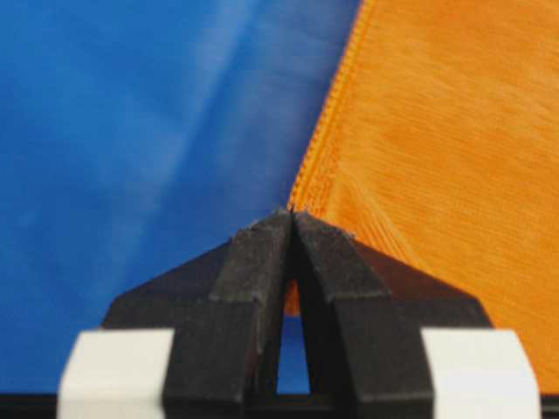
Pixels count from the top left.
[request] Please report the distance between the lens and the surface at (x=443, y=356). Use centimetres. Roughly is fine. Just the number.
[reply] 7
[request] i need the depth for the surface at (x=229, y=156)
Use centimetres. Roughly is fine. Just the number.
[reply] 21
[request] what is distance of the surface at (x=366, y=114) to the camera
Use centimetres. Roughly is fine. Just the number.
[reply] 20
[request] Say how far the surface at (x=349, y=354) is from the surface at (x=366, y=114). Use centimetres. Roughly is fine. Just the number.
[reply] 14
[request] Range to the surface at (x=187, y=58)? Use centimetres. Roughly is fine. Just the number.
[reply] 22
